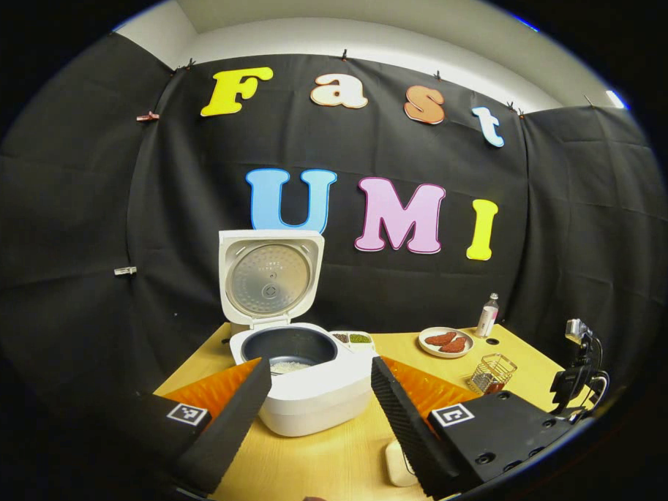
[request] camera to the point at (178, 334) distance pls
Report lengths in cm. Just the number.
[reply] 79.2
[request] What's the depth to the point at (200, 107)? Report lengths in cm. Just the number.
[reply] 68.4
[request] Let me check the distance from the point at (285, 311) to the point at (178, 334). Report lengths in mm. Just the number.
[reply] 637
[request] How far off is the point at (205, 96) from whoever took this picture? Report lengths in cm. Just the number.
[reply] 67.4
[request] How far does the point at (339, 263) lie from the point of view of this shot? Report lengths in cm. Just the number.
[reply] 84.0
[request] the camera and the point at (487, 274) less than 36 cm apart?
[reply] no
